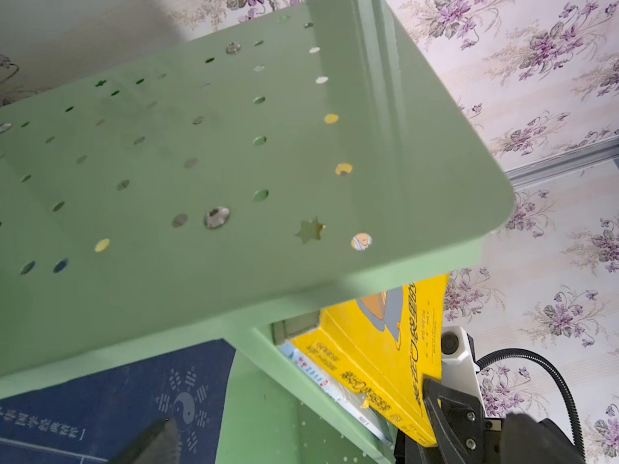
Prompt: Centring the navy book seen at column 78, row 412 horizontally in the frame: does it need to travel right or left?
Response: right

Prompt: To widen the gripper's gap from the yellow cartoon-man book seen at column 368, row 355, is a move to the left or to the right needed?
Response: left

